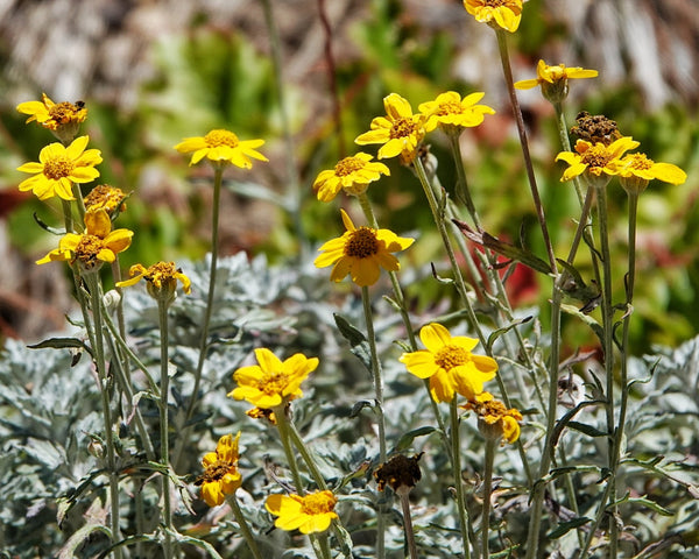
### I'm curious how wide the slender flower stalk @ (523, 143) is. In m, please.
0.003 meters.

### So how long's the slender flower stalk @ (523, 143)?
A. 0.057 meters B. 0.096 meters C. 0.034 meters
B

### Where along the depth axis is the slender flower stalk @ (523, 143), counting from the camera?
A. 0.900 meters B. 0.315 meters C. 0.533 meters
C

